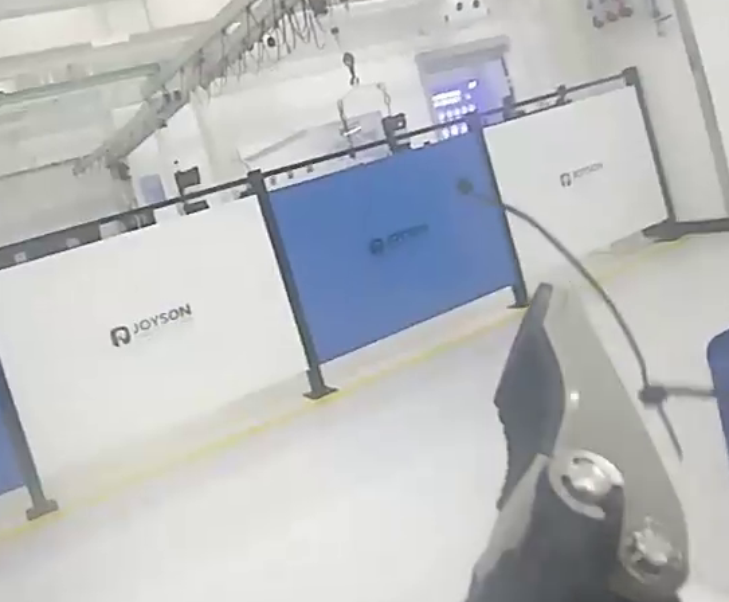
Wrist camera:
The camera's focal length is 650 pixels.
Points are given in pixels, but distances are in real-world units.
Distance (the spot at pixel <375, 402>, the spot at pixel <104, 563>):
4.6 feet
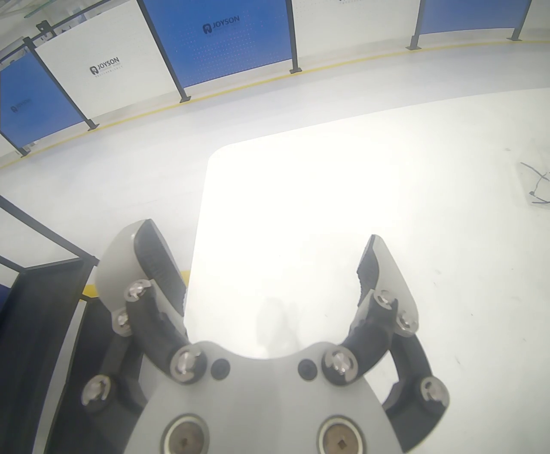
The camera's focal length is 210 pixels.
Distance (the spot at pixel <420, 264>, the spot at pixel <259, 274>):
0.6 feet
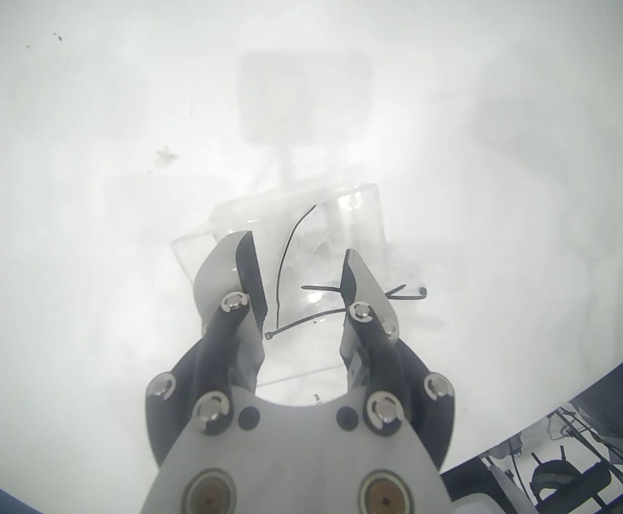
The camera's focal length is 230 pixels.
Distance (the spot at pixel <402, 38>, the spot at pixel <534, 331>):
0.8 feet
